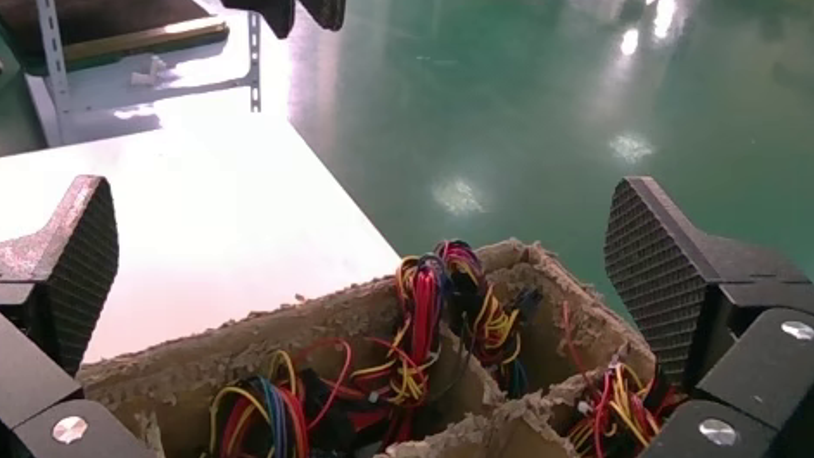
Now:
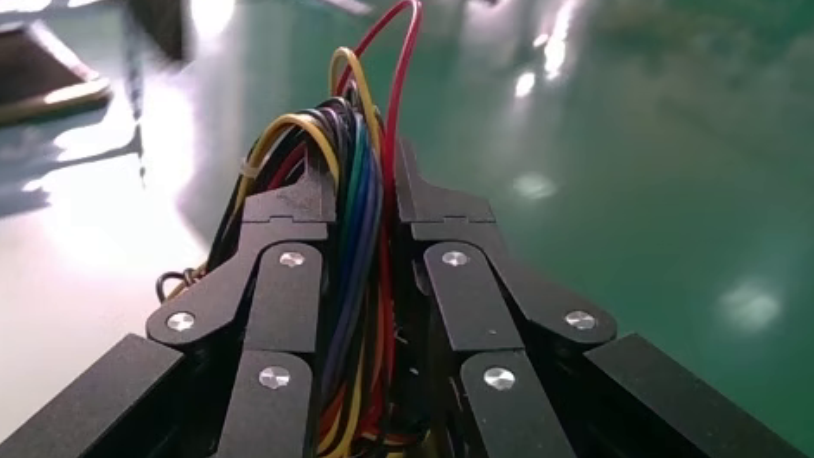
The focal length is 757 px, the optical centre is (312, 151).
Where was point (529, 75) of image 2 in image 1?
[636, 32]
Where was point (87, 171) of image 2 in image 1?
[206, 99]
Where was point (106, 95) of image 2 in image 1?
[224, 29]
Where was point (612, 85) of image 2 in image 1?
[725, 47]
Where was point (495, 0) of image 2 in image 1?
out of view
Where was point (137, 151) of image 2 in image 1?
[252, 84]
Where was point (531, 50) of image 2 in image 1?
[640, 7]
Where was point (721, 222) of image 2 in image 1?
out of view
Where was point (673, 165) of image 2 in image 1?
[782, 132]
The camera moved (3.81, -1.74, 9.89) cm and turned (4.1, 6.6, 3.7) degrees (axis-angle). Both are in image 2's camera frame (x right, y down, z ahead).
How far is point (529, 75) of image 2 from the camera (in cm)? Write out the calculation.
In image 1: (636, 32)
Lens distortion: small
Corrected for the turn = (636, 32) rotated by (-4.1, -6.6, -3.7) degrees = (529, 74)
Parallax in y = 74 - 75 = -1 px, too small to triangulate
Estimated depth ~ 324.2 cm
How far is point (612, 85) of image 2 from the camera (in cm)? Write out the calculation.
In image 1: (725, 47)
Lens distortion: small
Corrected for the turn = (725, 47) rotated by (-4.1, -6.6, -3.7) degrees = (610, 84)
Parallax in x = 610 - 612 = -2 px, too small to triangulate
Estimated depth ~ 317.3 cm
